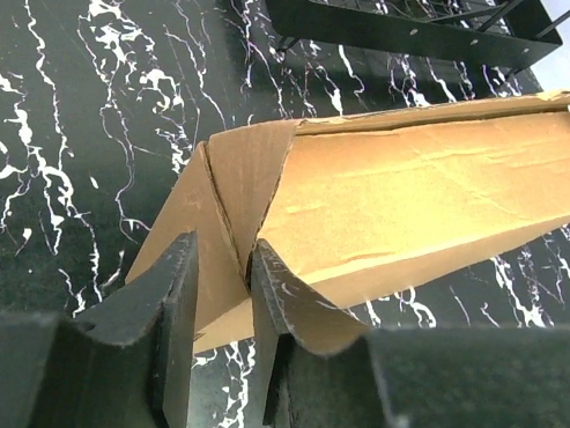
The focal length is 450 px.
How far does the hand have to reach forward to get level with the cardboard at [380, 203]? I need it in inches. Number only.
1.5
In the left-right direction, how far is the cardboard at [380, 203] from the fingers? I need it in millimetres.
right 65
